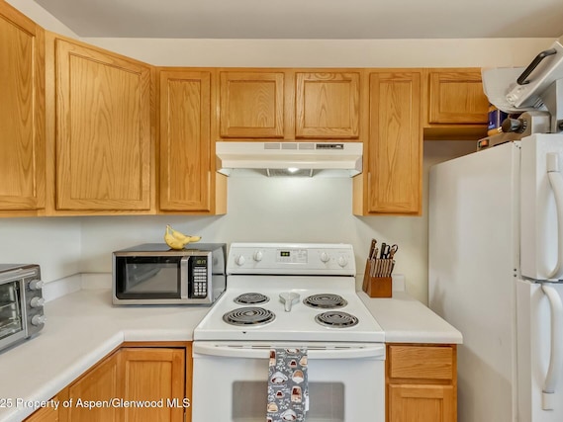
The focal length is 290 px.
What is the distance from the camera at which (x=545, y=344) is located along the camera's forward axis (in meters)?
1.00

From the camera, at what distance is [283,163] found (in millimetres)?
1569

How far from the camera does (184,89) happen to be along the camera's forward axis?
66.4 inches

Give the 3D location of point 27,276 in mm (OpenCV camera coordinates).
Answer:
(-990, 255, 1174)

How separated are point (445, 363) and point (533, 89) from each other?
121cm

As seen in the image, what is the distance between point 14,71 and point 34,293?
0.89 meters

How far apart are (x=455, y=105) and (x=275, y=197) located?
1214 millimetres

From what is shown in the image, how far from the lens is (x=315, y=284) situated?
185 centimetres

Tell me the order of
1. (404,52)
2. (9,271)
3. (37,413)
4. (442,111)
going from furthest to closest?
(404,52) > (442,111) > (9,271) > (37,413)

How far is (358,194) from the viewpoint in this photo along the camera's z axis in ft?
5.84

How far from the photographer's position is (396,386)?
1.26 m

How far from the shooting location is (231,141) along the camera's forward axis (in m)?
1.67

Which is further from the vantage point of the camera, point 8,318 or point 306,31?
point 306,31

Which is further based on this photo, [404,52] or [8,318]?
[404,52]

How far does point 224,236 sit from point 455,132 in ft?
5.33

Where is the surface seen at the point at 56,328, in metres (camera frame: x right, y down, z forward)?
(-0.99, 0.52, 1.32)

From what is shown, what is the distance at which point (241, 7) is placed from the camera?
1648mm

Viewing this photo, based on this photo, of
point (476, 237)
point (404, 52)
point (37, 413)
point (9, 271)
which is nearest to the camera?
point (37, 413)

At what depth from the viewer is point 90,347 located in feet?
3.73

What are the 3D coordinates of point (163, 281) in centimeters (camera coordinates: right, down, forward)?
(-64, 38, 161)

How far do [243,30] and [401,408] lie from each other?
2257 millimetres

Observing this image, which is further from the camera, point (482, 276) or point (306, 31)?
point (306, 31)

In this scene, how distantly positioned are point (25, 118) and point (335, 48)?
175 centimetres
